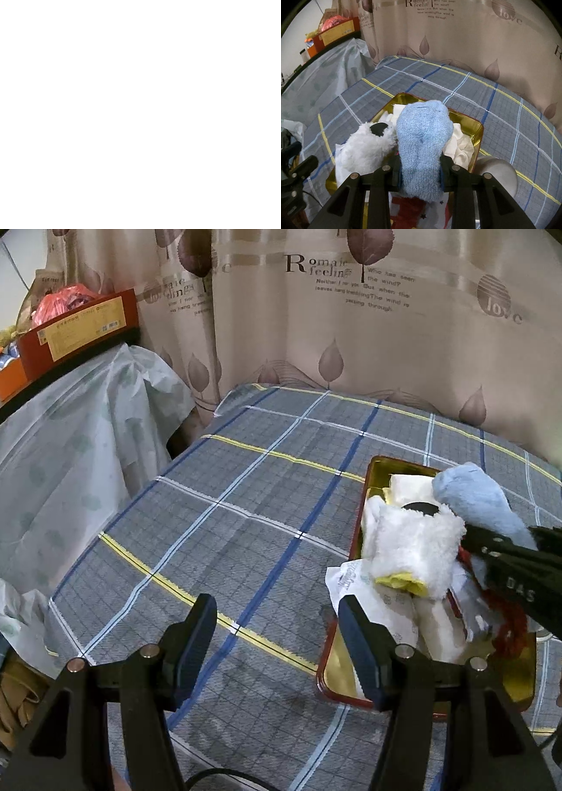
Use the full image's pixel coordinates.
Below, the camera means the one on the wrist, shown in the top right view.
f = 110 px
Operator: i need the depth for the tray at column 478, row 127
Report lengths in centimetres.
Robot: 16.4 centimetres.
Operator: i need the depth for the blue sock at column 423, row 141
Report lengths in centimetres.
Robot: 9.8 centimetres.
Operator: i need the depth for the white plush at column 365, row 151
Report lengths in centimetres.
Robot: 10.1 centimetres.
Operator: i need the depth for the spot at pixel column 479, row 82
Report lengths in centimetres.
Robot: 29.4 centimetres.
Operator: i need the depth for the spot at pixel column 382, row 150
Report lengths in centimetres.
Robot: 10.8 centimetres.
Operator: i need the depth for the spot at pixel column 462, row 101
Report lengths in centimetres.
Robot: 25.4 centimetres.
